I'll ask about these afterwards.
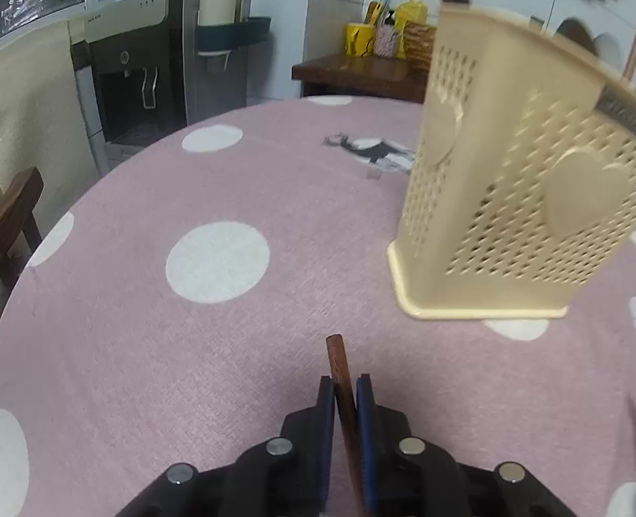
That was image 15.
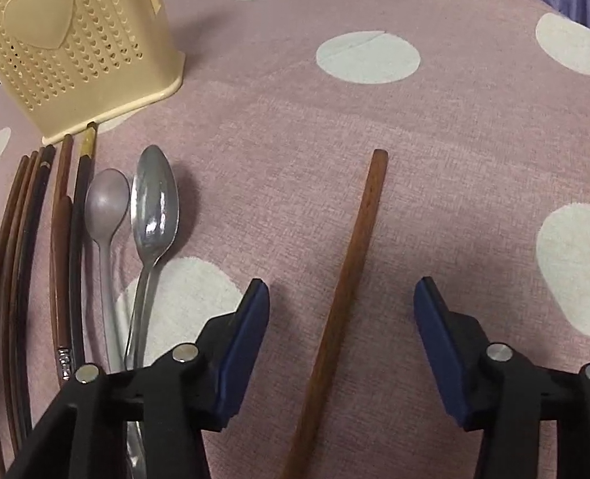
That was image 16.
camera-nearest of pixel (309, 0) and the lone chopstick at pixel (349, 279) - The lone chopstick at pixel (349, 279).
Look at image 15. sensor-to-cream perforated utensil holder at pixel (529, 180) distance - 103 millimeters.
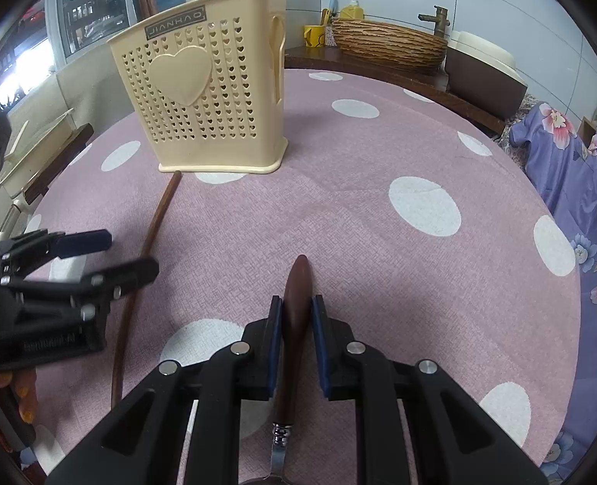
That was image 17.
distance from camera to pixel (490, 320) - 114 millimeters.
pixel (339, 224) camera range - 163 millimeters.
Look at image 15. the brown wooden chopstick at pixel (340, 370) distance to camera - 119 millimeters.
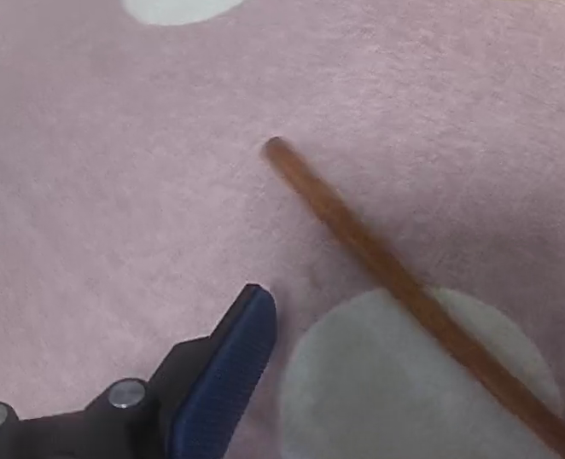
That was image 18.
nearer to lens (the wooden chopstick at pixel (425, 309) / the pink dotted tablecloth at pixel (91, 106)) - The wooden chopstick.
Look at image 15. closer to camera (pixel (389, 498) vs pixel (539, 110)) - Pixel (389, 498).
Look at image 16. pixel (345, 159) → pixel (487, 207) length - 70 millimeters.
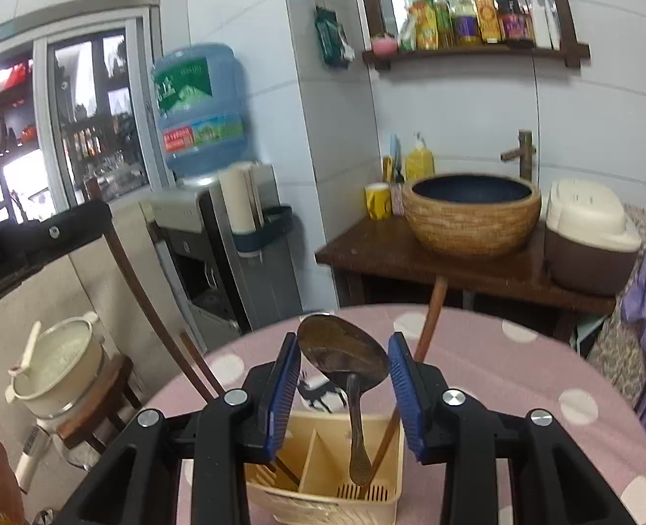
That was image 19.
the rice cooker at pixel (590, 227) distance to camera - 374 millimeters.
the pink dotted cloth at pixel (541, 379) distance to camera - 323 millimeters.
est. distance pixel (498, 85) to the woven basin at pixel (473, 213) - 530 millimeters.
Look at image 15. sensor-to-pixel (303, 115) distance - 381 millimeters.
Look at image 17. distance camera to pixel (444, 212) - 170 millimeters.
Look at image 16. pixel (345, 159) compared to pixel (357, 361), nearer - Pixel (357, 361).
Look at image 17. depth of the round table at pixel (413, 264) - 143 millimeters.
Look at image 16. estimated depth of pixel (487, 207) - 135 millimeters.
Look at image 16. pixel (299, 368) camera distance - 119 millimeters.
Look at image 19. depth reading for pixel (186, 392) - 440 millimeters.
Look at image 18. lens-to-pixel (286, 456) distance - 119 millimeters.
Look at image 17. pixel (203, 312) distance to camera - 126 millimeters.
